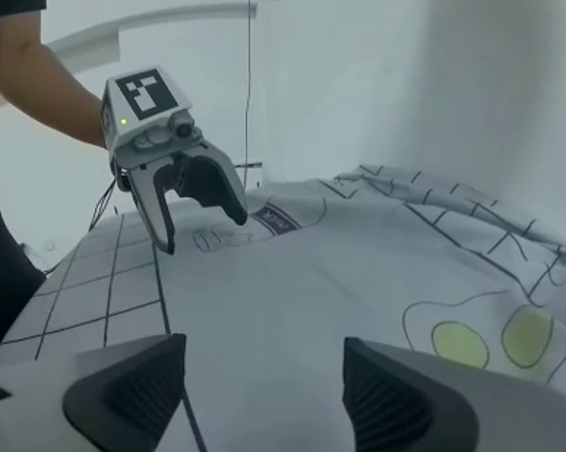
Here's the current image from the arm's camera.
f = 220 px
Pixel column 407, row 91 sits 36.5 cm from the camera.
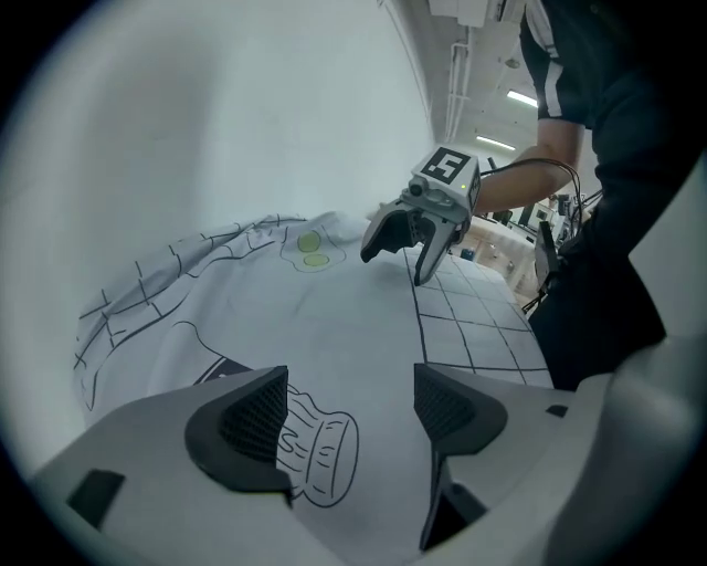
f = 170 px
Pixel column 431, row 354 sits 15.5 cm from the camera.
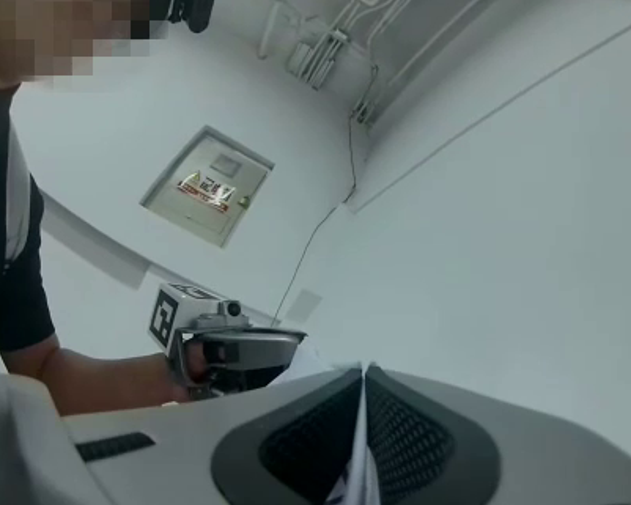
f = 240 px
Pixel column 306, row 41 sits 135.7 cm from the camera.
